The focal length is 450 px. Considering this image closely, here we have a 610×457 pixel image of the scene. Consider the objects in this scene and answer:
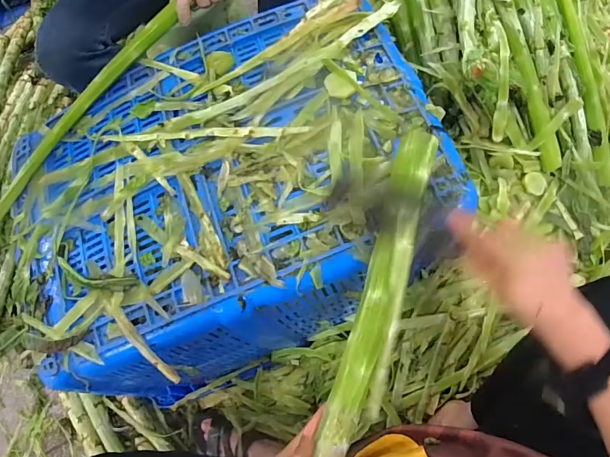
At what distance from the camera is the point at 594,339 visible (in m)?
0.339

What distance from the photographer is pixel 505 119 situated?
65.2 cm

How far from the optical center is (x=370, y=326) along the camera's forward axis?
393mm

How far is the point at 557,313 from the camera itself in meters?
0.363
